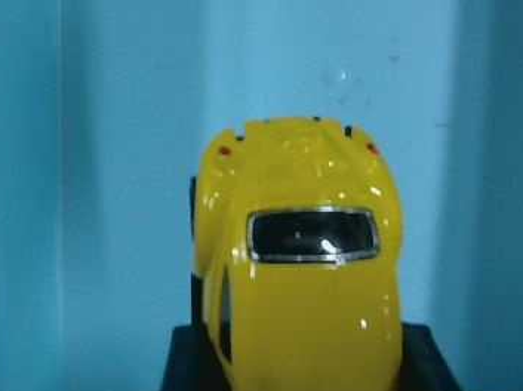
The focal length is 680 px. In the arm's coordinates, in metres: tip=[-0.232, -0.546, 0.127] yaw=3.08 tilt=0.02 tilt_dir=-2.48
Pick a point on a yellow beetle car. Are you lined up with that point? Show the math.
Yellow beetle car: at (297, 206)
Spot straight below the gripper: (301, 369)
Offset right in the image ≈ -0.003 m
Offset up in the image ≈ 0.043 m
Image right, in the arm's axes = (cos(yaw), sin(yaw)) = (cos(3.08), sin(3.08)) = (-0.998, 0.062)
Image up, in the arm's axes = (-sin(yaw), cos(yaw)) = (-0.062, -0.998)
Move = offset right · image right + offset up · image up = -0.003 · (-0.998, 0.062) + 0.043 · (-0.062, -0.998) = (0.000, -0.043) m
Goal = tip + move = (-0.232, -0.546) + (0.000, -0.043) = (-0.232, -0.589) m
Length of the move = √(0.000² + (-0.043)²) = 0.043 m
Lined up (within 0.02 m)? 0.043 ≥ 0.02, so no
